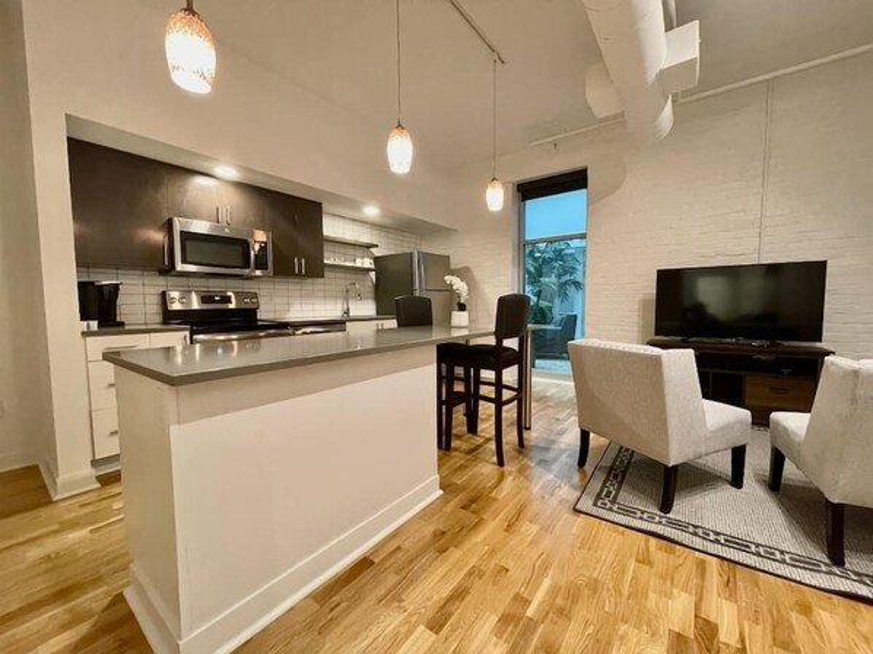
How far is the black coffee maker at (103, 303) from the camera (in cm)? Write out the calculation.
Edges: (100, 280), (100, 327)
True span: about 30.5 cm
Span in the image = 327 - 280 = 47 px
Focal length: about 360 px
Distance from the camera = focal length * true span / span in the image = 360 * 30.5 / 47 = 233.6 cm
